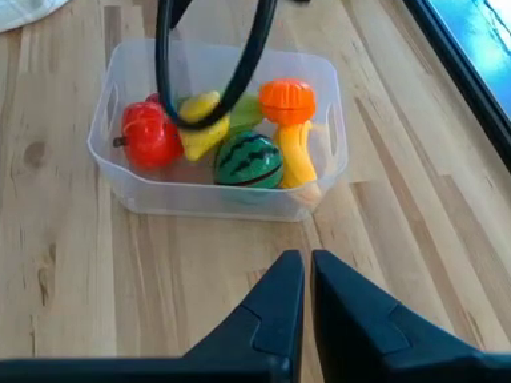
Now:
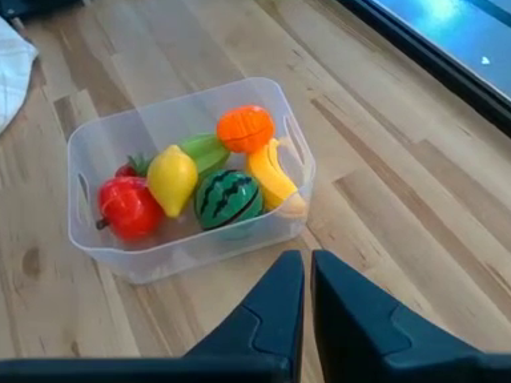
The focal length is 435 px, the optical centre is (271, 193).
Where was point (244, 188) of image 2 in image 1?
[269, 157]
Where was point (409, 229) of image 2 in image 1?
[407, 252]
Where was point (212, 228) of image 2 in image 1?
[225, 184]
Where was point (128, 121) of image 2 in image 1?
[172, 52]
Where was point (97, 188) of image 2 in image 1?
[126, 105]
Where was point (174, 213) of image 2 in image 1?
[194, 157]
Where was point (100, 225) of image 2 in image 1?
[117, 142]
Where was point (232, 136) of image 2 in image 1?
[273, 103]
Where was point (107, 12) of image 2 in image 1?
out of view
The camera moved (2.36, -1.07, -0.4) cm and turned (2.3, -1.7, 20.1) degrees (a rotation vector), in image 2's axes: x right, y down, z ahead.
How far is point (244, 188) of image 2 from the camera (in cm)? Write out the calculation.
Same point in image 1: (269, 157)
Lens distortion: small
Without the rotation = (269, 157) rotated by (-2.3, 1.7, -20.1) degrees = (272, 175)
Parallax in x = 272 - 244 = 28 px
Pixels from centre = 272 - 271 = 1 px
Depth = (focal length * move right - pixels from centre * move ahead) / parallax = (435 * 2.36 - 1 * (-0.4)) / 28 = (1026.6 - (-0.4)) / 28 = 1027 / 28 = 36.7 cm
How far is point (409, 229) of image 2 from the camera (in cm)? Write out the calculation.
Same point in image 1: (407, 252)
Lens distortion: small
Without the rotation = (407, 252) rotated by (-2.3, 1.7, -20.1) degrees = (437, 217)
Parallax in x = 437 - 409 = 28 px
Pixels from centre = 437 - 271 = 166 px
Depth = (focal length * move right - pixels from centre * move ahead) / parallax = (435 * 2.36 - 166 * (-0.4)) / 28 = (1026.6 - (-66.4)) / 28 = 1093 / 28 = 39.0 cm
